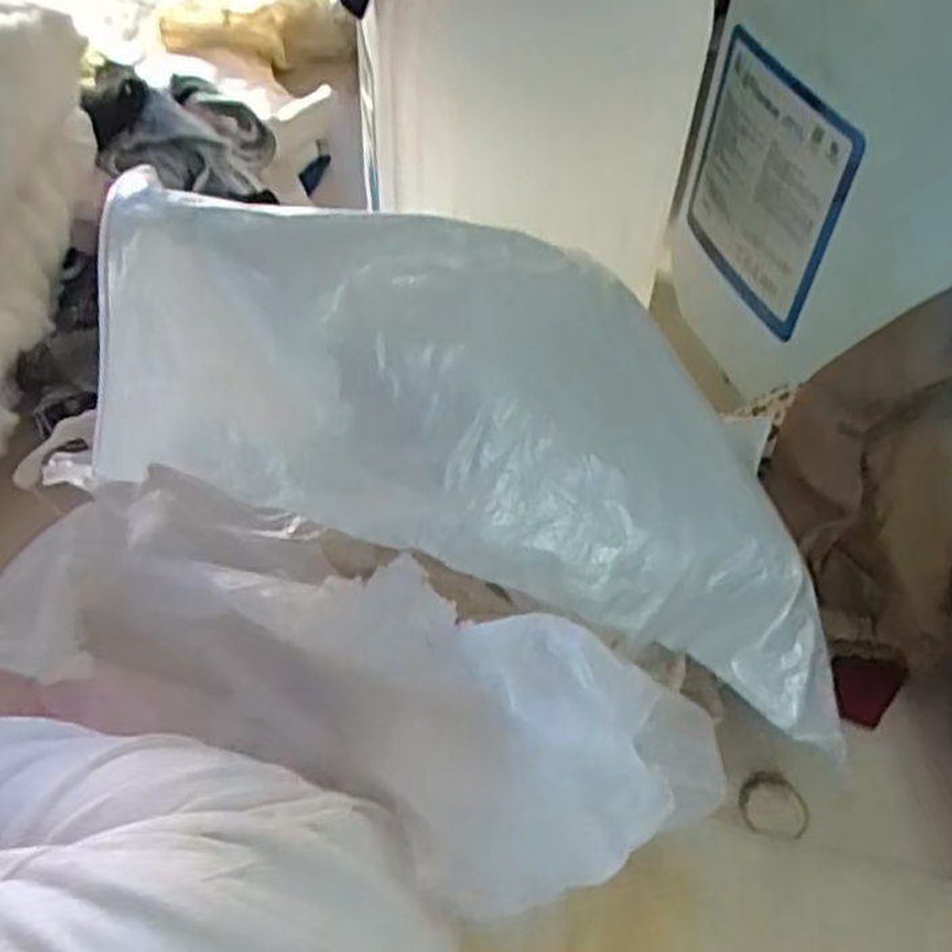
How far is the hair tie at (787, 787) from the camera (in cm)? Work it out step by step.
Opposite edges: (737, 805), (807, 805)
Physical size ≈ 4.5 cm
Size in the image = 807 − 737 = 70 px
Focal length ≈ 950 px
Distance from the camera = focal length × physical size ÷ size in the image = 950 × 4.5 ÷ 70 = 61.1 cm
